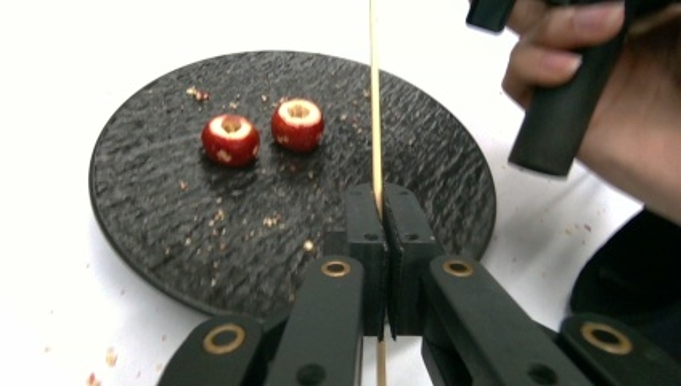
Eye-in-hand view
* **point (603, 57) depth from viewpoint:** 13cm
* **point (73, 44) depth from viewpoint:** 26cm
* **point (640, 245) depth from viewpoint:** 16cm
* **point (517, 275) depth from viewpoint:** 18cm
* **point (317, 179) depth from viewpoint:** 19cm
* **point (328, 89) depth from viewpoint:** 25cm
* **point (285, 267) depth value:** 15cm
